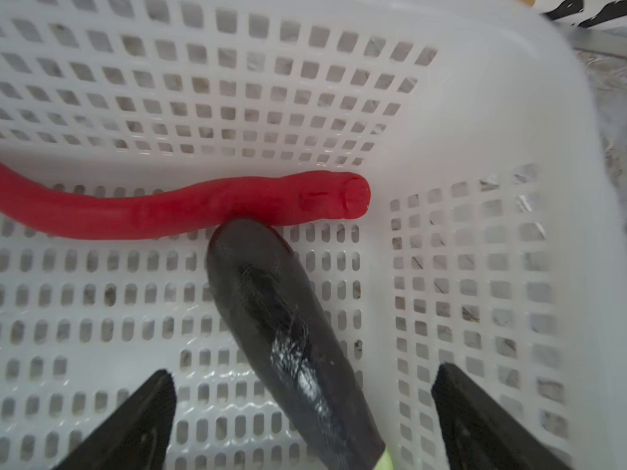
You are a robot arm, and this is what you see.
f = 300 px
Of the two objects the white basket at (135, 60) and the eggplant, the closer one to the fingertips is the eggplant.
toward the long red chili, the camera-relative depth direction for the white basket at (135, 60): farther
In this photo, the way the long red chili must go, left or right, to reach the white basket at (135, 60) is left.
